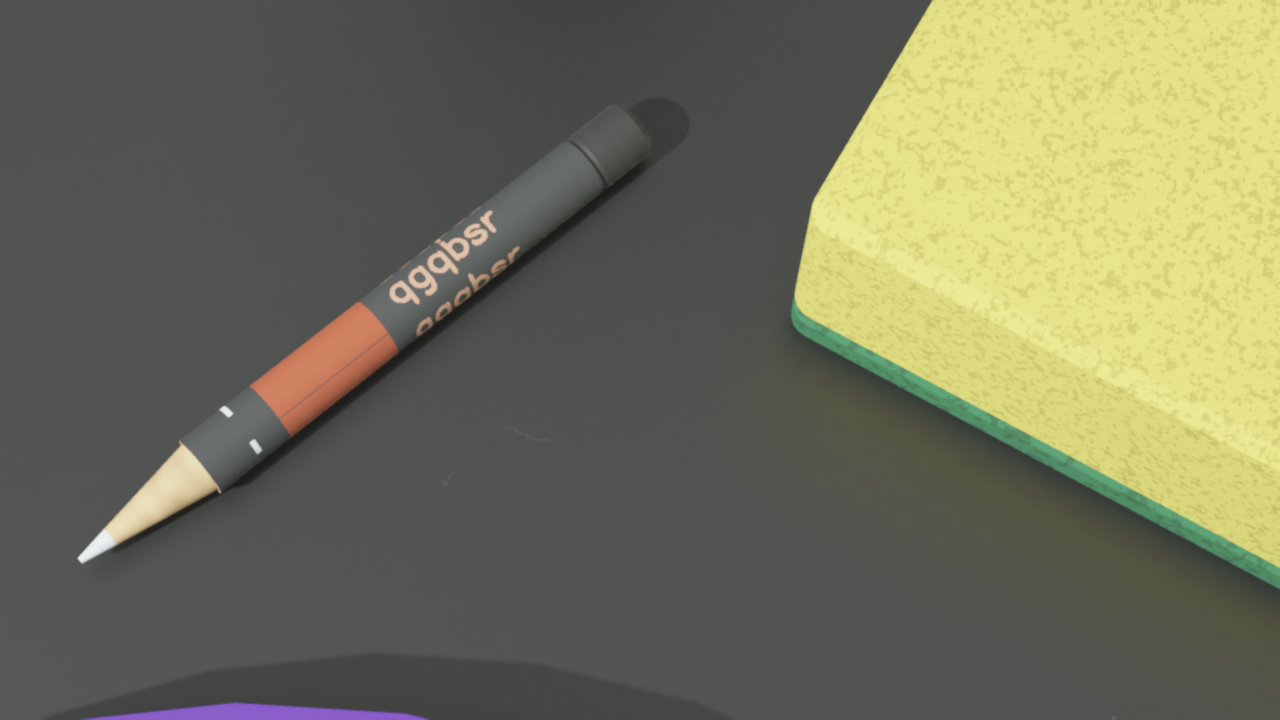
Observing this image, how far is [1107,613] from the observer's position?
32.6cm

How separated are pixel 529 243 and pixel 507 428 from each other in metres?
0.025

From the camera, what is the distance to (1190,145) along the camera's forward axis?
30.7 centimetres

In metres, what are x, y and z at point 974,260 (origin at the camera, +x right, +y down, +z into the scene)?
(0.040, -0.012, 0.301)

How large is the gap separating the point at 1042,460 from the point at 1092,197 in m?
0.043

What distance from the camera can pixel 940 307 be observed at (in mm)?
305

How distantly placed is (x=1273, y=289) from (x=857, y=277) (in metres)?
0.050

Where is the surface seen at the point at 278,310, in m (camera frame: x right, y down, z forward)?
(-0.049, -0.007, 0.338)

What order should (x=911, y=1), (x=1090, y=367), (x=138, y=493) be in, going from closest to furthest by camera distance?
(x=1090, y=367) → (x=138, y=493) → (x=911, y=1)

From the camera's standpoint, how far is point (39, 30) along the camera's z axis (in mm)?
352

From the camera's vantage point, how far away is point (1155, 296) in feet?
0.984

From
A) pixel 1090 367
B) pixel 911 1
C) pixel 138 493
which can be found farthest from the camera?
pixel 911 1

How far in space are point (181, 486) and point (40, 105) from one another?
6.3 cm

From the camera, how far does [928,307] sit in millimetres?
307

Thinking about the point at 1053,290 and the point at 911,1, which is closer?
the point at 1053,290

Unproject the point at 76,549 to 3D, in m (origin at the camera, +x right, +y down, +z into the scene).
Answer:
(-0.074, 0.025, 0.326)

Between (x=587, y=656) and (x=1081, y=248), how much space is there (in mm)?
82

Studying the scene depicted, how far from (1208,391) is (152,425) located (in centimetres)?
13.7

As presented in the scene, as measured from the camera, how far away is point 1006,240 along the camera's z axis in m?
0.302

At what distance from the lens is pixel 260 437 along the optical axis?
0.324m

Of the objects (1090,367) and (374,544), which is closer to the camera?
(1090,367)

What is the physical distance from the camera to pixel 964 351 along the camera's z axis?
0.313m

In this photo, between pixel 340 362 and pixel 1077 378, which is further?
pixel 340 362
